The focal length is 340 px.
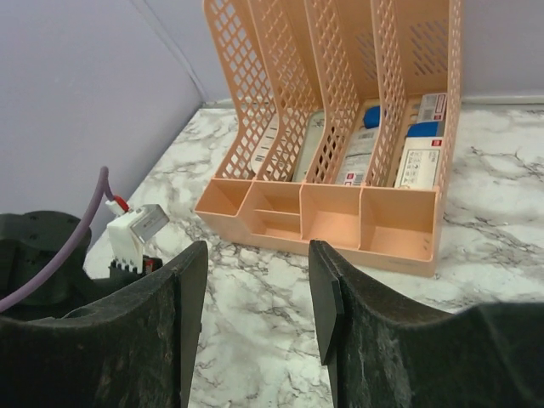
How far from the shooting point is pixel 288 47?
1.747 ft

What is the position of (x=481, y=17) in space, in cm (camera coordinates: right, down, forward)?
(27.6, -25.0, 43.9)

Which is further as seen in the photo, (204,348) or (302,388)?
(204,348)

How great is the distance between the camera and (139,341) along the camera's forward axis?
7.0cm

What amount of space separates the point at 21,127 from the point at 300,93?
50.4 centimetres

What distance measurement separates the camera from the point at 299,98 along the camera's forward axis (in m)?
0.579

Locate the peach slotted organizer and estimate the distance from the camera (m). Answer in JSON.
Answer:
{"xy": [331, 212], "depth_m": 0.470}

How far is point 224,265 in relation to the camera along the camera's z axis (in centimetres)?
52.8

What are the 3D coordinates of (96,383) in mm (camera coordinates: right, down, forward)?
(-31, 31, 58)

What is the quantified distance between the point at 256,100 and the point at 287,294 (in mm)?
341

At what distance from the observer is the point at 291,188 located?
1.487 ft

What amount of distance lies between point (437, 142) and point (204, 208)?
346mm

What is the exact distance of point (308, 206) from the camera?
451 mm

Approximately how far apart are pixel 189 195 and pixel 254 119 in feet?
0.668

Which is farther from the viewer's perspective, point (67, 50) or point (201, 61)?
point (201, 61)

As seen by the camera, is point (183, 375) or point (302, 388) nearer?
point (183, 375)

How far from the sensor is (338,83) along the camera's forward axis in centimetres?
51.1

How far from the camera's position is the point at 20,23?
1.871 feet
